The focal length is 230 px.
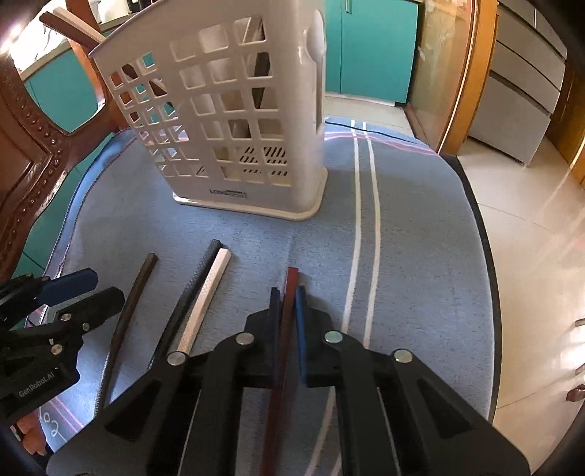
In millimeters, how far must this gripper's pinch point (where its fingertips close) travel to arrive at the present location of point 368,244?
58

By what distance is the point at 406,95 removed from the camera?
3.377ft

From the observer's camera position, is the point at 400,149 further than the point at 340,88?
No

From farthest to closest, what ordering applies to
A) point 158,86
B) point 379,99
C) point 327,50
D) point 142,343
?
point 379,99, point 327,50, point 142,343, point 158,86

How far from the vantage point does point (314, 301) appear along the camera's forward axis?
4.77 inches

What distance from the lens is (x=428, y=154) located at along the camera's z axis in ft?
0.601

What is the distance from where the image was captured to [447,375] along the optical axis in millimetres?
79

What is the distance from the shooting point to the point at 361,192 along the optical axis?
15.8 cm

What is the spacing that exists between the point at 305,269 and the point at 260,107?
0.093 meters

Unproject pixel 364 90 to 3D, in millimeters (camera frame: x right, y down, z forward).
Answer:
(450, -877, 1090)

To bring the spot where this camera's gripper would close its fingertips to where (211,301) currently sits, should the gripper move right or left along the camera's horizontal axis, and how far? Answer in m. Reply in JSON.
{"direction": "left", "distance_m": 0.049}

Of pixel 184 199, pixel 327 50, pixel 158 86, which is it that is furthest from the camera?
pixel 327 50

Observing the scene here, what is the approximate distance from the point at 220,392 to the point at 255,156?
0.371ft

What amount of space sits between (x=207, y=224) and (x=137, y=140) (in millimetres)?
183

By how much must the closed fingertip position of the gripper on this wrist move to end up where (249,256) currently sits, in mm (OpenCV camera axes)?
(-27, -24, 13)

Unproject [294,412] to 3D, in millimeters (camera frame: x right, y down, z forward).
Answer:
(3, 88, 88)

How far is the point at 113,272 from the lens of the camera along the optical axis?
144mm

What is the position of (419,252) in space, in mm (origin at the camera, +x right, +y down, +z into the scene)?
(82, 10, 125)

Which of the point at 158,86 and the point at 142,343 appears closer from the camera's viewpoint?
the point at 158,86

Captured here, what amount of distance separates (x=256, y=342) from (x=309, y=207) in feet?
0.327

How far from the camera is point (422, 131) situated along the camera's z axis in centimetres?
87.5

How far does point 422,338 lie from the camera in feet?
0.315

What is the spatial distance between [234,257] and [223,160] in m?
0.062

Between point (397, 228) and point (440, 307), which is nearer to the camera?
point (440, 307)

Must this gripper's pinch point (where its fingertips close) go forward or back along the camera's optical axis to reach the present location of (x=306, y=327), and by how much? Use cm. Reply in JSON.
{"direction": "back", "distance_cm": 4.3}

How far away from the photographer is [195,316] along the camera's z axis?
11.8 centimetres

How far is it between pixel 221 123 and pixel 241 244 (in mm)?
78
